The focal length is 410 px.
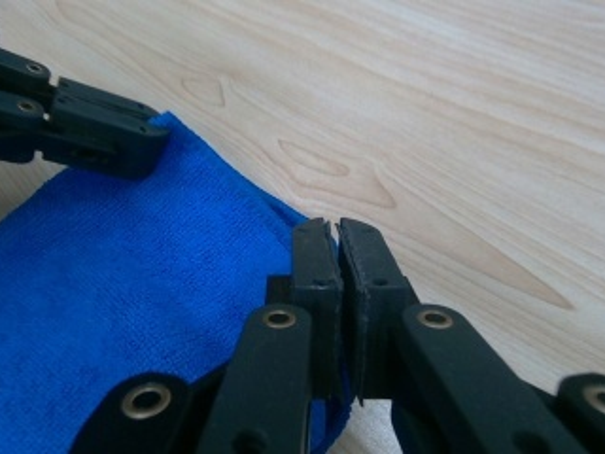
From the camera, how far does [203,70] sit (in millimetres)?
218

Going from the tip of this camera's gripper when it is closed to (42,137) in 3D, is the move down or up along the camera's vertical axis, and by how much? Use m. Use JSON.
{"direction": "up", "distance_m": 0.035}

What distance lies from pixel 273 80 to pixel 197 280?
123 mm

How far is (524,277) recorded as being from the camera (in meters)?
0.152

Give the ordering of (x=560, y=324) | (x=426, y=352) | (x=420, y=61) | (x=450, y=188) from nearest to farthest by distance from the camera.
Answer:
(x=426, y=352), (x=560, y=324), (x=450, y=188), (x=420, y=61)

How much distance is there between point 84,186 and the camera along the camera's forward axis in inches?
6.76

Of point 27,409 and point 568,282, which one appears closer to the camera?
point 27,409

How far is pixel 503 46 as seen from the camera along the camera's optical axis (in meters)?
0.216

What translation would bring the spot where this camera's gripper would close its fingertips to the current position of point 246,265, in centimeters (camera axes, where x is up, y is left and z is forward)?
(-0.6, 2.5, 2.0)

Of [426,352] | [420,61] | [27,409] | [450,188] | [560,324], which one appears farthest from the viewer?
[420,61]

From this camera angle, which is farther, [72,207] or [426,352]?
[72,207]

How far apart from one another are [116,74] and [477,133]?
188mm

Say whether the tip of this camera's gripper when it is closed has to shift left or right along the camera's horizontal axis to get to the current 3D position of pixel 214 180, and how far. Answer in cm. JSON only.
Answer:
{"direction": "left", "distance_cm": 4.0}

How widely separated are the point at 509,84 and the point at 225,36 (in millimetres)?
153

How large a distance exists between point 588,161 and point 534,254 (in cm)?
5.5

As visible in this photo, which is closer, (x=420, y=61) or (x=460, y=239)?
(x=460, y=239)

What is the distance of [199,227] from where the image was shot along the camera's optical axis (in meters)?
0.144

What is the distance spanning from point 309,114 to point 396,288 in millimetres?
141

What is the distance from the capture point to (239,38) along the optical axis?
230 mm

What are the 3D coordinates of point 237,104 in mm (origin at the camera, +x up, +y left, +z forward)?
(61, 33, 204)

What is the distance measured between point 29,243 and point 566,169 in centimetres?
22.0

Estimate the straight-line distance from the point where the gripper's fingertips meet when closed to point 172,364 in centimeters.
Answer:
5.5

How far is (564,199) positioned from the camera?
0.549 feet

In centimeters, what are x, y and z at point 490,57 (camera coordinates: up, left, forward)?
(8.7, -9.7, 21.2)

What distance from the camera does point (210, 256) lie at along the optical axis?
0.138m

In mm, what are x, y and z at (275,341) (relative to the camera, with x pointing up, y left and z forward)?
(-17, 4, 63)

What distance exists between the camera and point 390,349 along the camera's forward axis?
73 mm
